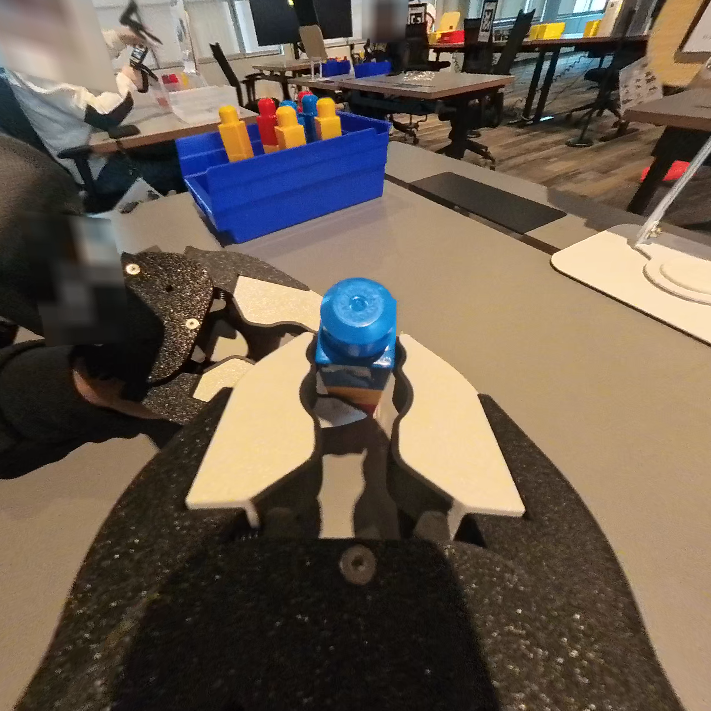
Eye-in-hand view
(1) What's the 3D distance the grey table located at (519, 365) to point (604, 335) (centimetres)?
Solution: 9.1 centimetres.
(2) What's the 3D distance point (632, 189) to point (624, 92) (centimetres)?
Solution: 141.4 centimetres.
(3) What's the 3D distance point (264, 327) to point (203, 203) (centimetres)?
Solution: 37.5 centimetres.
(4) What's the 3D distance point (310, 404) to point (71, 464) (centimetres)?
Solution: 23.9 centimetres.
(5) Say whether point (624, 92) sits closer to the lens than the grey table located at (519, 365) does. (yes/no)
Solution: No.
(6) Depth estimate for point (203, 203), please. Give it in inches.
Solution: 17.0 inches.
